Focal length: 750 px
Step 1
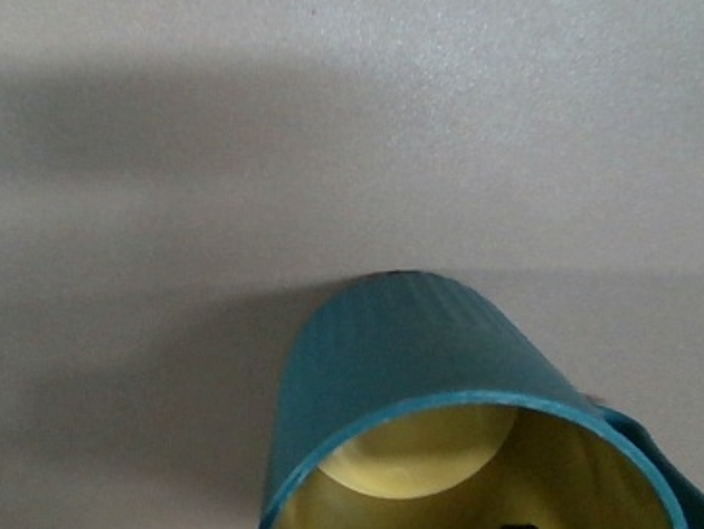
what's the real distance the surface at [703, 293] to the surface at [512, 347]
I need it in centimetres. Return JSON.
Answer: {"value_cm": 9.2}
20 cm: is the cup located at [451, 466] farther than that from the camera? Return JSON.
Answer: {"value": true}
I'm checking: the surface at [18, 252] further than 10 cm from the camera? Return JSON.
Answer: {"value": true}
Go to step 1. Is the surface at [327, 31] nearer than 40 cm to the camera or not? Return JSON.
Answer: {"value": true}
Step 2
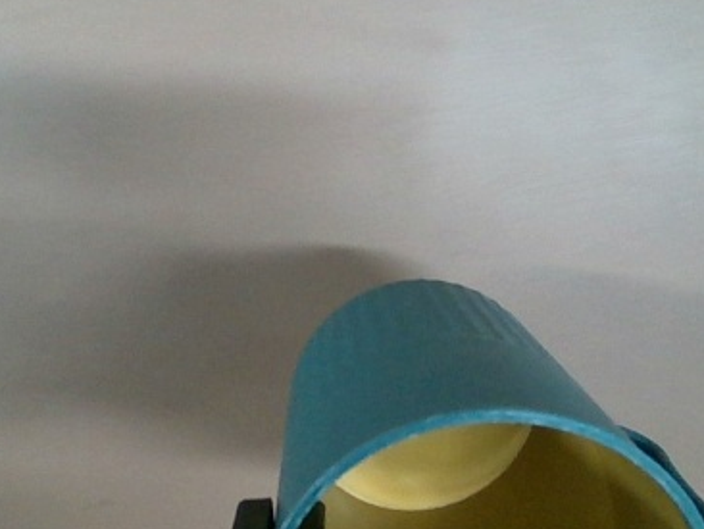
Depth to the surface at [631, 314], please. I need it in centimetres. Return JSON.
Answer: {"value_cm": 29.2}
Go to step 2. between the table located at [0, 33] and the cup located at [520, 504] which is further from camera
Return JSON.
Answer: {"value": "table"}
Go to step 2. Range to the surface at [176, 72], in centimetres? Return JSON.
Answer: {"value_cm": 27.5}
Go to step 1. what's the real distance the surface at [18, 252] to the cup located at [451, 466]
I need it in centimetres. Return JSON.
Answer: {"value_cm": 14.8}
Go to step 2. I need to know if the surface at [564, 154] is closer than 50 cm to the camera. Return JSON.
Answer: {"value": true}
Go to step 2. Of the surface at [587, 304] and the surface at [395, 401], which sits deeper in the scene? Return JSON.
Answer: {"value": "surface at [587, 304]"}
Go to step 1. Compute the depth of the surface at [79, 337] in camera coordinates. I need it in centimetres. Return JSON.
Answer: {"value_cm": 22.3}
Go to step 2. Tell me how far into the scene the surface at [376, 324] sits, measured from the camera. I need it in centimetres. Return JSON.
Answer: {"value_cm": 18.9}
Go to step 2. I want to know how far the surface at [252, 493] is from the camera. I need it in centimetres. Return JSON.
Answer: {"value_cm": 30.8}
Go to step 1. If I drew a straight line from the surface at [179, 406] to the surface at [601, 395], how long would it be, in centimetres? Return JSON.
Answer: {"value_cm": 13.3}
